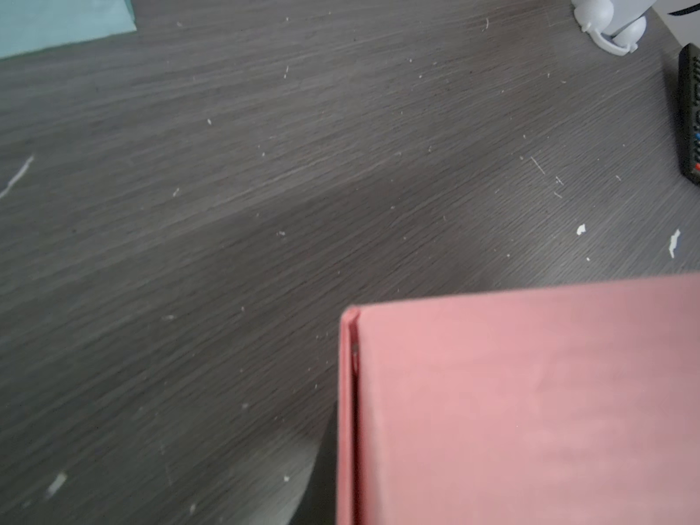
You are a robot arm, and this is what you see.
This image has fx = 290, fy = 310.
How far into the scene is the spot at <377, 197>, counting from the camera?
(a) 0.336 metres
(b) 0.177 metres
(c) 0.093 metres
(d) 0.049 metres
b

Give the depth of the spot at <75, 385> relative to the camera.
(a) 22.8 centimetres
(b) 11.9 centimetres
b

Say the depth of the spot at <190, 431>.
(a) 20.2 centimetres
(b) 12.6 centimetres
b

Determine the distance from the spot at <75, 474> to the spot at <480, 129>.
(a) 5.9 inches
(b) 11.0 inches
b

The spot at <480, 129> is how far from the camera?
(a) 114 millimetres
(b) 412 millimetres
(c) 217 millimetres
c

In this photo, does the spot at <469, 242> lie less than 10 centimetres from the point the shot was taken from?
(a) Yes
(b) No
b

